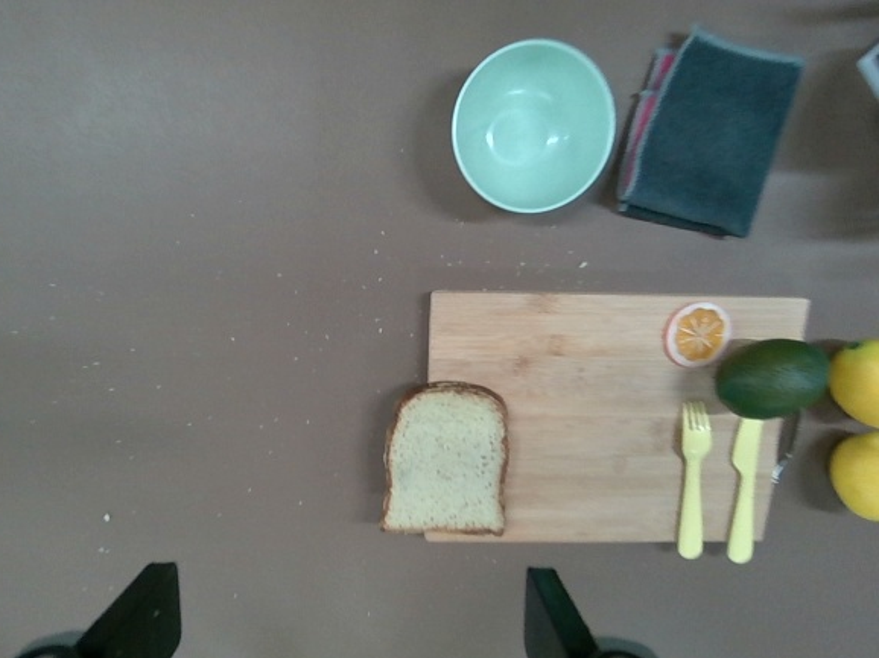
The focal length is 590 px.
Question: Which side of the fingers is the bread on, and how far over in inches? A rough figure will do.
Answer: right: 2

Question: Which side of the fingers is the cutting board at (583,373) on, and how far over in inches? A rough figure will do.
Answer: right: 7

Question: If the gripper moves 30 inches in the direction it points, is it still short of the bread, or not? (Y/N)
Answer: N

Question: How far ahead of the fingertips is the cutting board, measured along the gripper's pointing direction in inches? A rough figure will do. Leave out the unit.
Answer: 14

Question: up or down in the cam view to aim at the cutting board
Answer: up

